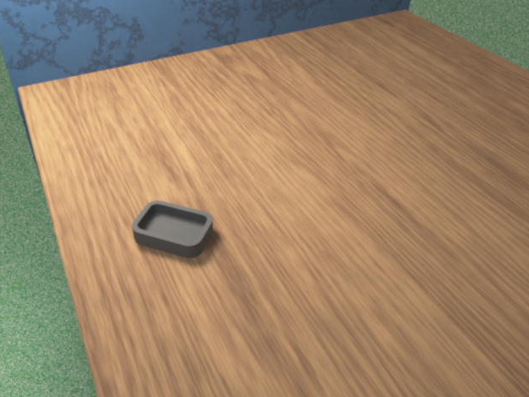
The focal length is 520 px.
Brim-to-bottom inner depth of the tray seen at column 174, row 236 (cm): 1.8
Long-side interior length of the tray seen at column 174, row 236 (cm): 9.6
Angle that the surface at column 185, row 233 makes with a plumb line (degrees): 90
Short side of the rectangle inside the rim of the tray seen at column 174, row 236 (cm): 6.0
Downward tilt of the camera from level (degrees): 41
